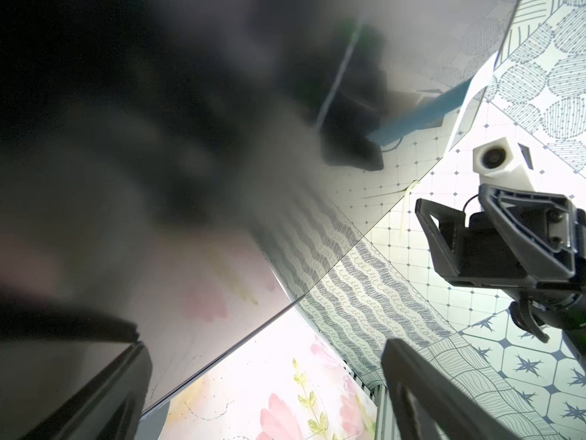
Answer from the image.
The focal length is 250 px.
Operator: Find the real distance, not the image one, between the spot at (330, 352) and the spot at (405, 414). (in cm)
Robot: It comes to 66.4 centimetres.
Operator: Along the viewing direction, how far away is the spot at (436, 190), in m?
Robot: 0.552 metres from the camera.
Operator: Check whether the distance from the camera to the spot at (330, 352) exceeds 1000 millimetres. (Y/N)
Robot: N
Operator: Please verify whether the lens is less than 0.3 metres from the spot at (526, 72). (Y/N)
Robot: N
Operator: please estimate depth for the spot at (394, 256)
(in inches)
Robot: Around 24.7 inches.
